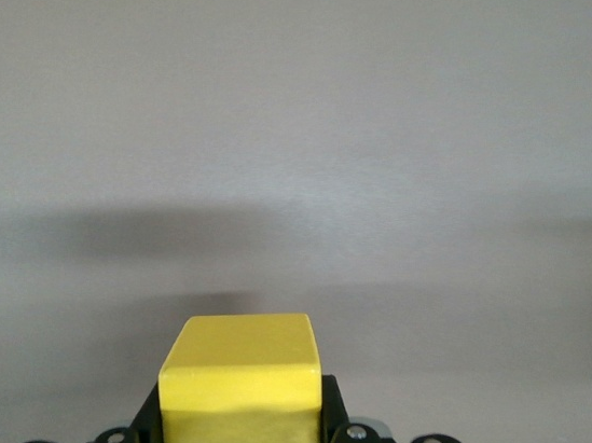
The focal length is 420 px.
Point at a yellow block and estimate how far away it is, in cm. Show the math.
Location: (239, 376)
Edges: (161, 407), (320, 407)
Size in pixels = 320 - 161 = 159 px
Physical size ≈ 4.9 cm
Depth = focal length · physical size / size in pixels = 420 · 4.9 / 159 = 12.9 cm
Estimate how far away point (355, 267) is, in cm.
24.7
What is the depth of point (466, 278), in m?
0.251
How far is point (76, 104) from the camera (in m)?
0.231
